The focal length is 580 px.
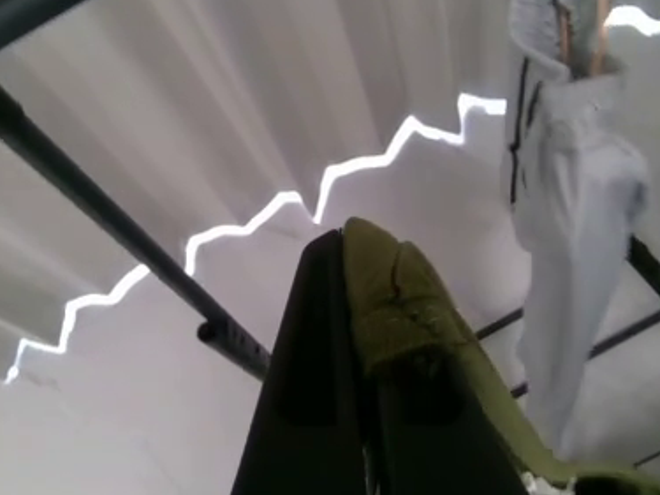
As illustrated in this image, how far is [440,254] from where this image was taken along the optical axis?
1337 mm

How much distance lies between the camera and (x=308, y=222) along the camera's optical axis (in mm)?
1458

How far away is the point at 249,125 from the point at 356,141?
0.306m

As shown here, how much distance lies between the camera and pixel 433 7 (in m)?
1.209

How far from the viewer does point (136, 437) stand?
4.249 ft

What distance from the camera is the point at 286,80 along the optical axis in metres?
1.186

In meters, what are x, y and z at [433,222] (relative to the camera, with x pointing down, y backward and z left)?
(-0.058, -1.382, -0.245)

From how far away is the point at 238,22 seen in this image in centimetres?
103.5

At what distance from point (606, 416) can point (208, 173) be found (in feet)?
3.162

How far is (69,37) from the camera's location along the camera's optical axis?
914mm

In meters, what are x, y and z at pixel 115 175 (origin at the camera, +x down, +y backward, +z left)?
(-0.150, -1.167, 0.446)

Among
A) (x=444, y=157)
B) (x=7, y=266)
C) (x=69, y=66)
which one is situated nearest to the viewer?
(x=69, y=66)

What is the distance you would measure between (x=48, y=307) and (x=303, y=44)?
0.883 metres

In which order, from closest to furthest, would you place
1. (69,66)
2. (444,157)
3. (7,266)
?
1. (69,66)
2. (7,266)
3. (444,157)

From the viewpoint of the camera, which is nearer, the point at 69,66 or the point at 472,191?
the point at 69,66

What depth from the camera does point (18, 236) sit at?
1.177 m

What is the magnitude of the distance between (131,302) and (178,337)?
185mm

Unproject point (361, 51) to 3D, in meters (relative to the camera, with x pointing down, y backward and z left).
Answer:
(-0.409, -1.215, -0.065)

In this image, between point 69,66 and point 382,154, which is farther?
point 382,154

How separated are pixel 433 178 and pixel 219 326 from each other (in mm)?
979

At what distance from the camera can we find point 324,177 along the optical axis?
1482mm

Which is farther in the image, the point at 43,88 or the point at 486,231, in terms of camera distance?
the point at 486,231

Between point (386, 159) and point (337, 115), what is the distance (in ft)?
0.729
